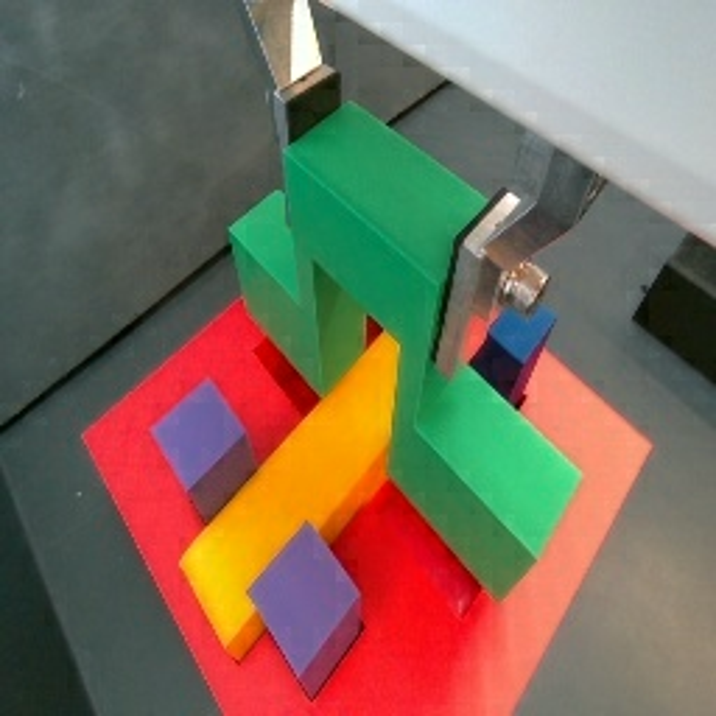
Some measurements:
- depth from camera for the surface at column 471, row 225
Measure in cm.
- 11.3 centimeters
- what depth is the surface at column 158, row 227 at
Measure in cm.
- 35.1 centimeters
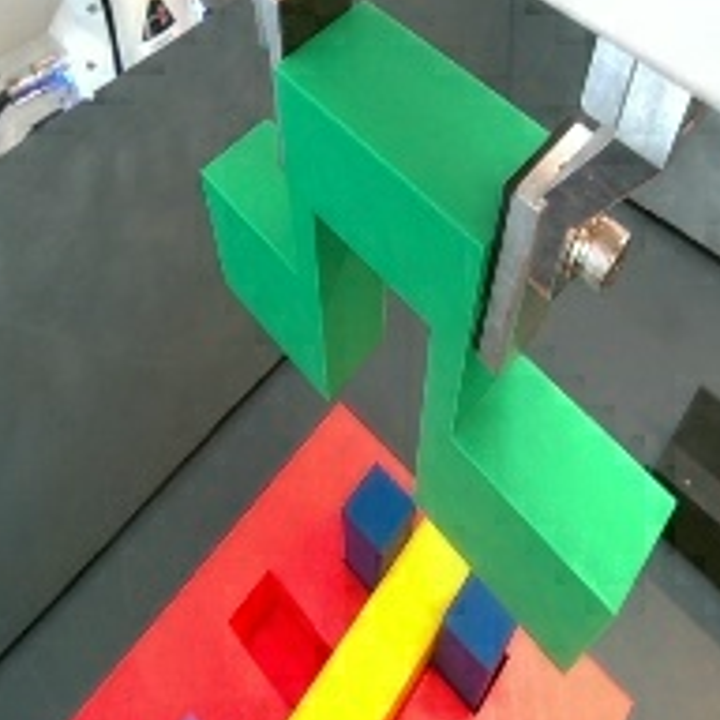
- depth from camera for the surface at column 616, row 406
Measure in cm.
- 48.2 centimeters
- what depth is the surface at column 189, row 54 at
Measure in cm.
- 45.3 centimeters
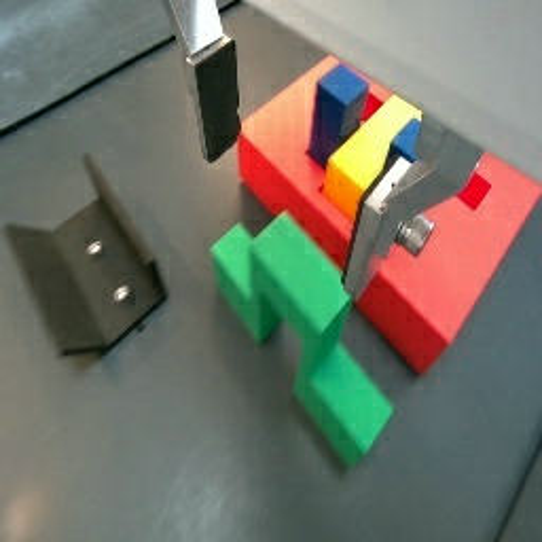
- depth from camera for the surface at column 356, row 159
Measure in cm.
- 26.1 centimeters
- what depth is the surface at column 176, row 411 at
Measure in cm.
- 26.0 centimeters
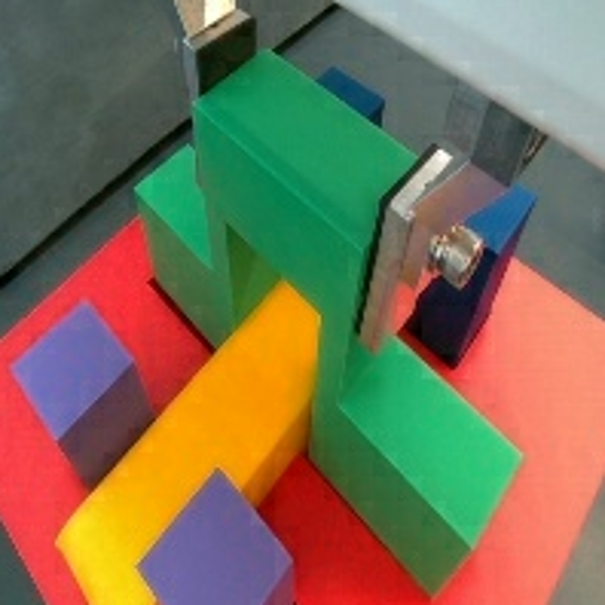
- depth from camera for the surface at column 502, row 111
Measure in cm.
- 9.2 centimeters
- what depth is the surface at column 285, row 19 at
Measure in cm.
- 42.7 centimeters
